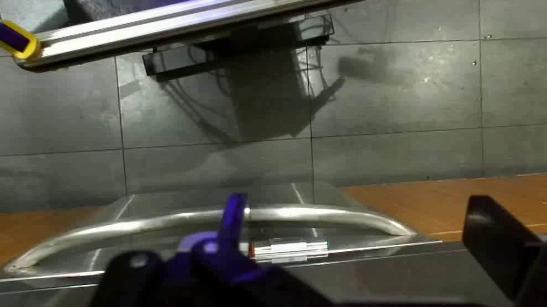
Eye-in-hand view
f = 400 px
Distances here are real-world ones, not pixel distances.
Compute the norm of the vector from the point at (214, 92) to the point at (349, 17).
0.51 metres
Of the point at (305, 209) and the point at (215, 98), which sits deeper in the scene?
the point at (215, 98)
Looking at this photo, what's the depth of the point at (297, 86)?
1.38 metres
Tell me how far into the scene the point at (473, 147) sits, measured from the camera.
1.45 metres
